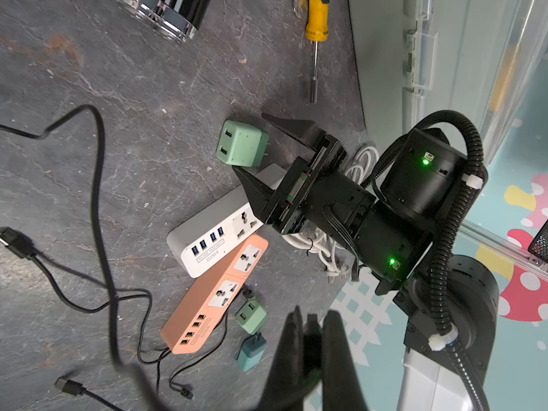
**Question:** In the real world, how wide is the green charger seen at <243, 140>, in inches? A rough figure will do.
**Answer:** 2 inches

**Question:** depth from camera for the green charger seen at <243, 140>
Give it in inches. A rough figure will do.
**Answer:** 11 inches

